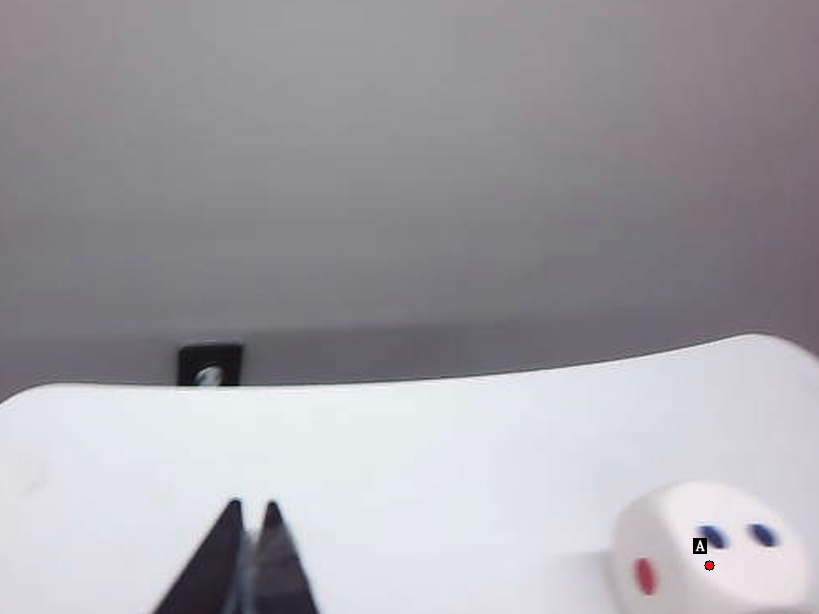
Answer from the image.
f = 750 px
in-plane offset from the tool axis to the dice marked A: Right 8 inches, down 11 inches.
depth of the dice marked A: 16 inches.
